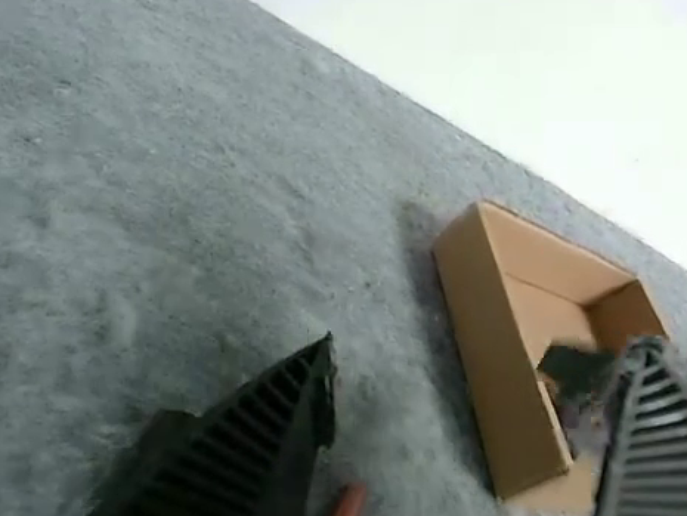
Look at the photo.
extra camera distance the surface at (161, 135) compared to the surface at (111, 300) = 6.7 cm
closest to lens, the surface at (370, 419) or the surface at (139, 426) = The surface at (139, 426)
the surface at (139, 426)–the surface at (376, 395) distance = 10.4 cm
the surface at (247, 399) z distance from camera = 11.2 cm
